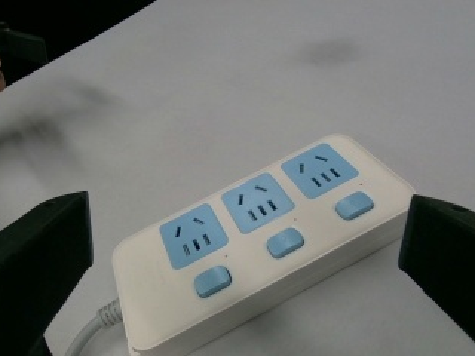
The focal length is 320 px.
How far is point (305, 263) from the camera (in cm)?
15.8
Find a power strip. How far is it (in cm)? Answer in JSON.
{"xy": [241, 249], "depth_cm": 17.2}
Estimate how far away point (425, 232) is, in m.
0.08
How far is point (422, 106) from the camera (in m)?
0.24
